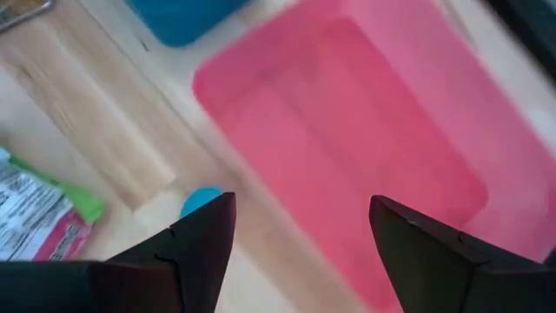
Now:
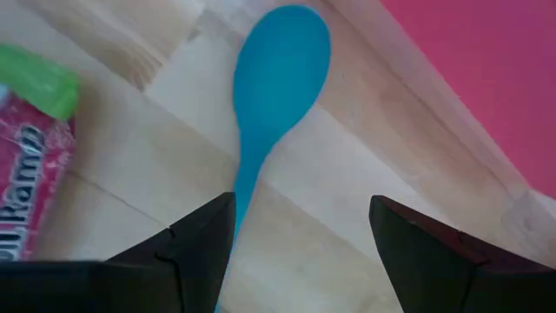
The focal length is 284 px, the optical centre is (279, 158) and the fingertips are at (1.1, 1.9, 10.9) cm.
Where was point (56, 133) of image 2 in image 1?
[84, 229]
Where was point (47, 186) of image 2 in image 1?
[70, 254]
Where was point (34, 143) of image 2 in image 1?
[72, 233]
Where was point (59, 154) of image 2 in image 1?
[81, 239]
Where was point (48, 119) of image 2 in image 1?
[83, 223]
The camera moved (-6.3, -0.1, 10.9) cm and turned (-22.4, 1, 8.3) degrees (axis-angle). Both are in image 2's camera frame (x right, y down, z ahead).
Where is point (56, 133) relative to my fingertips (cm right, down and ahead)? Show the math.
Same point in image 1: (84, 229)
Lens distortion: small
With the camera's turn undone = (84, 229) rotated by (22.4, -1, -8.3) degrees = (88, 144)
Shift in x = 88 - 56 = 32 px
Pixels from centre = 88 - 279 = -191 px
Depth = (focal length · move right - pixels from centre · move ahead) / shift = (284 · (-6.3) - (-191) · 10.9) / 32 = (-1789.2 - (-2081.9)) / 32 = 292.7 / 32 = 9.1 cm
Right of the camera = (x - centre x) · depth / focal length = (56 - 279) · 9.1 / 284 = -7.1 cm
Down from the camera = (y - centre y) · depth / focal length = (133 - 158) · 9.1 / 284 = -0.8 cm
From the fingertips = (right, down, depth) - fingertips = (-7.1, -0.8, 9.1) - (1.1, 1.9, 10.9) = (-8.2, -2.7, -1.8) cm
Would the fingertips close on that exact spot? no
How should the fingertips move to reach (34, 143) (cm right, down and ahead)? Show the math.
Same point in image 1: (72, 233)
Lens distortion: small
With the camera's turn undone = (72, 233) rotated by (22.4, -1, -8.3) degrees = (78, 149)
Shift in x = 78 - 34 = 44 px
Pixels from centre = 78 - 279 = -201 px
Depth = (focal length · move right - pixels from centre · move ahead) / shift = (284 · (-6.3) - (-201) · 10.9) / 44 = (-1789.2 - (-2190.9)) / 44 = 401.7 / 44 = 9.1 cm
Right of the camera = (x - centre x) · depth / focal length = (34 - 279) · 9.1 / 284 = -7.9 cm
Down from the camera = (y - centre y) · depth / focal length = (143 - 158) · 9.1 / 284 = -0.5 cm
From the fingertips = (right, down, depth) - fingertips = (-7.9, -0.5, 9.1) - (1.1, 1.9, 10.9) = (-9.0, -2.4, -1.8) cm
Would the fingertips close on that exact spot? no
